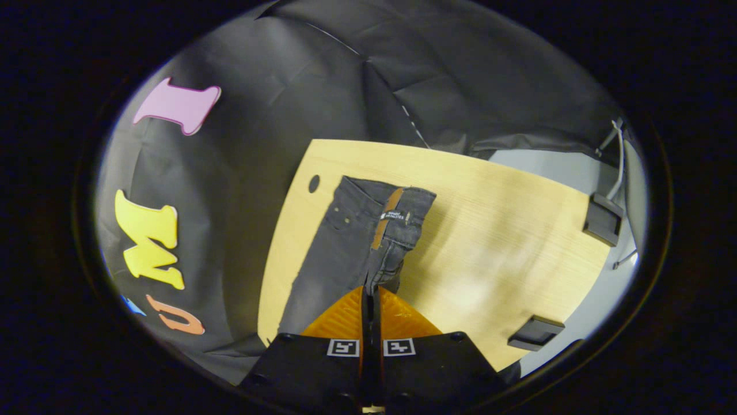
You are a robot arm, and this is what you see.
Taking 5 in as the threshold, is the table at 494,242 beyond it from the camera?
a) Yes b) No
a
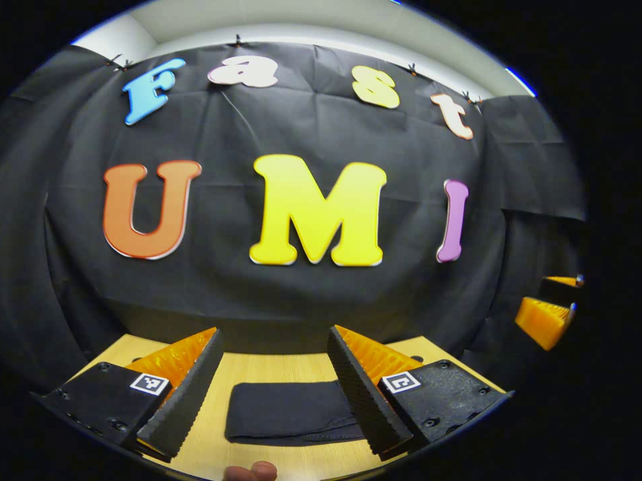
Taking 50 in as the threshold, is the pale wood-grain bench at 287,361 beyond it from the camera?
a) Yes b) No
b
